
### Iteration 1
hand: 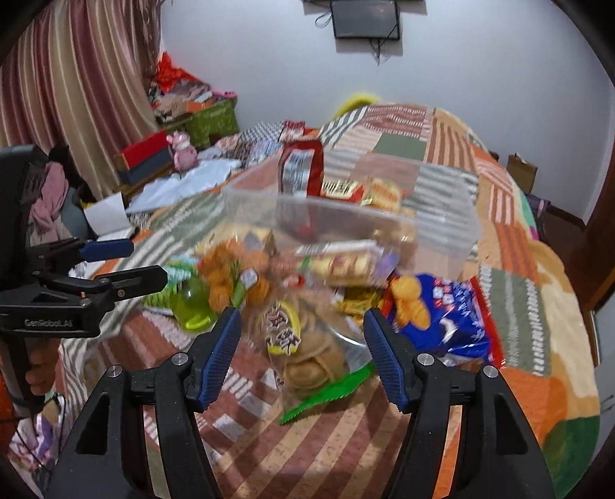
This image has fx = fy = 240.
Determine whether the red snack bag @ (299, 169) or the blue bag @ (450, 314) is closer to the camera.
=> the blue bag
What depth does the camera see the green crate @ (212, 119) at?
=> 139 cm

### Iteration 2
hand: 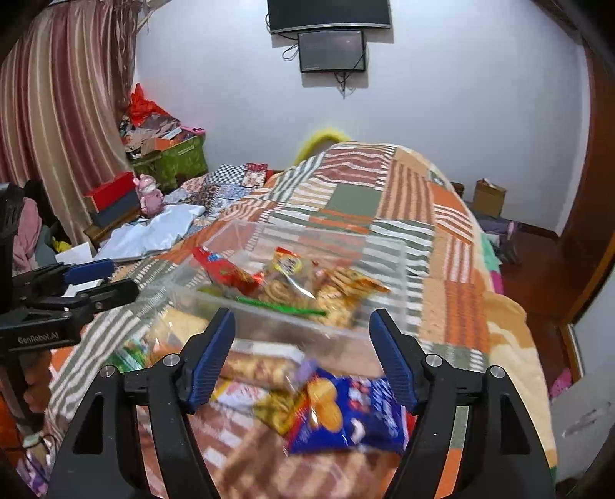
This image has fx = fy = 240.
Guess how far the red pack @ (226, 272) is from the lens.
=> 23 cm
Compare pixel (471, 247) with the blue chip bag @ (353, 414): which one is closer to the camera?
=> the blue chip bag @ (353, 414)
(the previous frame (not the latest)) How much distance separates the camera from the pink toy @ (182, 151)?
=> 94 cm
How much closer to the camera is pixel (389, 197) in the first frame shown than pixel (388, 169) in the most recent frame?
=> 34 cm
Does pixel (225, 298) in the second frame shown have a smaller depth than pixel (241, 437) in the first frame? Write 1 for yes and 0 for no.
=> 0
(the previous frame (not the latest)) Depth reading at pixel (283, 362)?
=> 12 cm
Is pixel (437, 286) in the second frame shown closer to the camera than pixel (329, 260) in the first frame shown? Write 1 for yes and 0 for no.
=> 0
